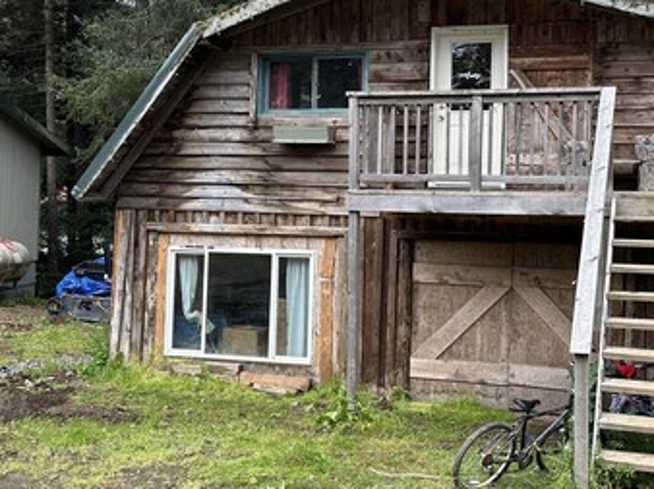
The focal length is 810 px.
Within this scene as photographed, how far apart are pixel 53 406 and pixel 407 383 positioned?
12.4ft

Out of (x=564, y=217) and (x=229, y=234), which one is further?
(x=229, y=234)

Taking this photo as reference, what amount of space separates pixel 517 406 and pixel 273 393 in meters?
3.66

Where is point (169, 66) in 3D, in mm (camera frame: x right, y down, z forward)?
(-1805, -2062, 9421)

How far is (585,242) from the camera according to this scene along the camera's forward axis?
584 centimetres

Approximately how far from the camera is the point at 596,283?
562 cm

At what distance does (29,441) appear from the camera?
7.70 m

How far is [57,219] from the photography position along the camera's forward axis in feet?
74.3

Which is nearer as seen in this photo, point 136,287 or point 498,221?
point 498,221

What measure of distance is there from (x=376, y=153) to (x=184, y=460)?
334cm

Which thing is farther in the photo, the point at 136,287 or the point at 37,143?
the point at 37,143

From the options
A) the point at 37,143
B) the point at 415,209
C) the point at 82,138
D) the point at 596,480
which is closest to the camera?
the point at 596,480

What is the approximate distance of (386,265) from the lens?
9277 millimetres

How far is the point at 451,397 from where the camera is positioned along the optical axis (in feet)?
29.6

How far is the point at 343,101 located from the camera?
9.52 metres

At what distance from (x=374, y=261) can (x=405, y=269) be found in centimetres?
36

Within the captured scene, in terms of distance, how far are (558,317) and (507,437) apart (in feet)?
8.52

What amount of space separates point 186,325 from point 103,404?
152 cm

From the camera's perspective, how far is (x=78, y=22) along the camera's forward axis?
80.7ft

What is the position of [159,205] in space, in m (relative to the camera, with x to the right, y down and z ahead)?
(-2.05, -0.49, 10.26)

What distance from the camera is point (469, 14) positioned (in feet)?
29.1

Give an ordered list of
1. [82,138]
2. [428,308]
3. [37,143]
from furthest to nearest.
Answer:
[82,138], [37,143], [428,308]

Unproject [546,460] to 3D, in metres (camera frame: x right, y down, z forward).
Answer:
(1.71, 1.68, 6.29)
